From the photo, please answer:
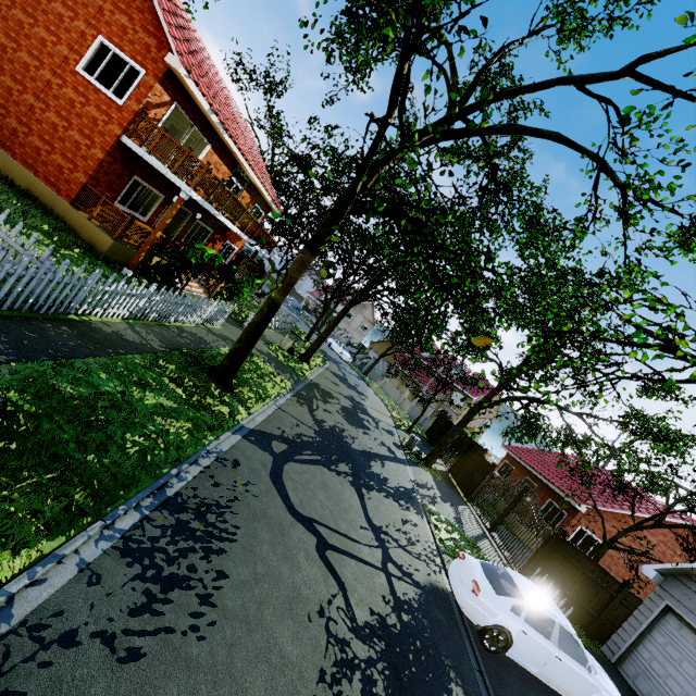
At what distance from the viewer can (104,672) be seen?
10.1 feet

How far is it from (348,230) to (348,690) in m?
23.2

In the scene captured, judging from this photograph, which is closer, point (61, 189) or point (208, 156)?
point (61, 189)

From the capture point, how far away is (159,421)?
6.66 metres

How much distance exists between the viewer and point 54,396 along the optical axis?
5.26 m

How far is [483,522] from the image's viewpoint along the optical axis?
17.0 meters

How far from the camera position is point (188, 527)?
199 inches

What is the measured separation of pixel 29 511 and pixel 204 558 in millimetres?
2118

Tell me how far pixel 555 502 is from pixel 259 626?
903 inches

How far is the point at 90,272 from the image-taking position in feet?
33.5

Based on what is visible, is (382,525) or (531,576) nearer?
(382,525)

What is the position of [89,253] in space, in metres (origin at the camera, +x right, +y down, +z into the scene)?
(-8.51, -3.10, 11.47)

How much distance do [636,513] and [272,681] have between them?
23408 millimetres

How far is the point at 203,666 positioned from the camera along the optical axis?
12.0ft

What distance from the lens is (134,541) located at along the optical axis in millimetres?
4332

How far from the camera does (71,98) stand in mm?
11758

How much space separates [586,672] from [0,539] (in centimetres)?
1097

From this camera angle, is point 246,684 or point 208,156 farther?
point 208,156

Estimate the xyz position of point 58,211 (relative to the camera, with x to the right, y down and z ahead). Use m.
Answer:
(-9.91, -4.67, 11.90)

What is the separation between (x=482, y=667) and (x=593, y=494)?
18730 mm

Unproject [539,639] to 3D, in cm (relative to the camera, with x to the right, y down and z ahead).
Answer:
(422, 642, 766)

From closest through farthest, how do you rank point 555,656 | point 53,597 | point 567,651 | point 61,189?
1. point 53,597
2. point 555,656
3. point 567,651
4. point 61,189

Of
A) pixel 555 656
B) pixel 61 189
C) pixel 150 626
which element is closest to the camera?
pixel 150 626
